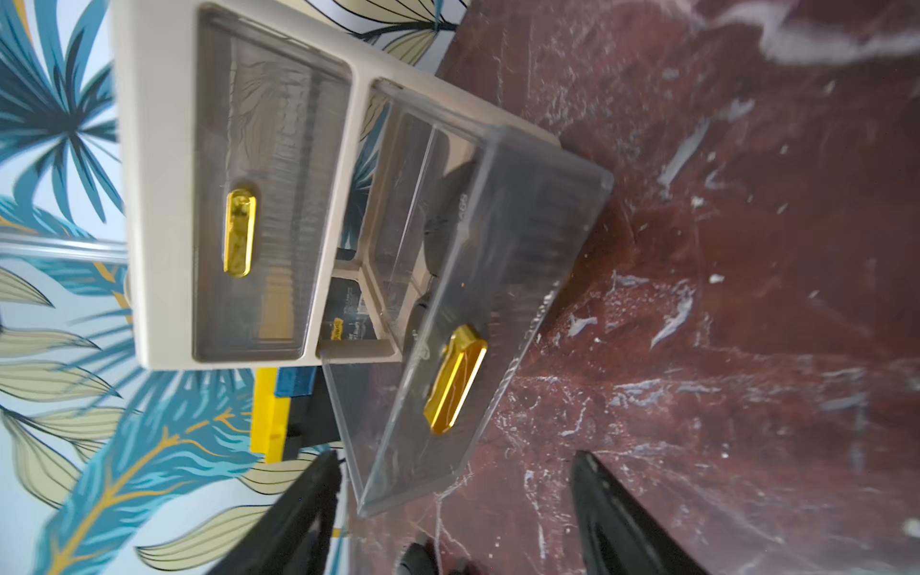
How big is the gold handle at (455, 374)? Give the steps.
True size: about 4.8 cm
Edges: (431, 431), (474, 331)
Size in the image = sqrt((474 - 431)^2 + (431 - 331)^2) = 109 px
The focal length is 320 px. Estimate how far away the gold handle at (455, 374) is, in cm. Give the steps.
Distance from the camera = focal length * true size / size in the image = 320 * 4.8 / 109 = 14.1 cm
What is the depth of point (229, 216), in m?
0.18
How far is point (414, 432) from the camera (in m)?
0.15
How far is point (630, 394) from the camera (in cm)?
19.7
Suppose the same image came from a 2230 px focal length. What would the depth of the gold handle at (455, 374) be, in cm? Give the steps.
Distance from the camera = focal length * true size / size in the image = 2230 * 4.8 / 109 = 98.2 cm
